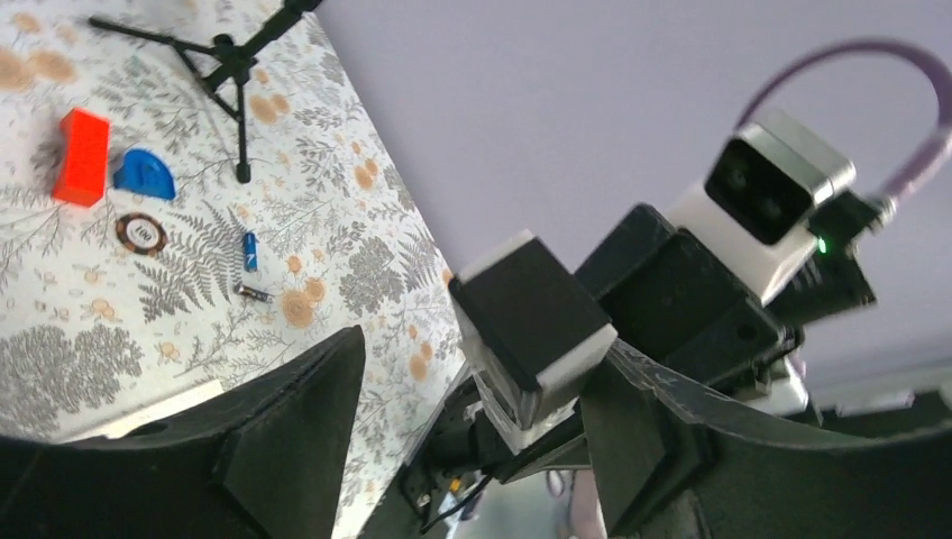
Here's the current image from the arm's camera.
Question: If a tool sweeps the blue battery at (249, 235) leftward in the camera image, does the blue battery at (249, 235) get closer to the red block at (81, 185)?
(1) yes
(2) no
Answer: 1

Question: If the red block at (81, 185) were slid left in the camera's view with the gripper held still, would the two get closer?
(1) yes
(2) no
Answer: 2

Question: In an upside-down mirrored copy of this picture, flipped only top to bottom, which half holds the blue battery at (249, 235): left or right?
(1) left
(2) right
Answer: 1

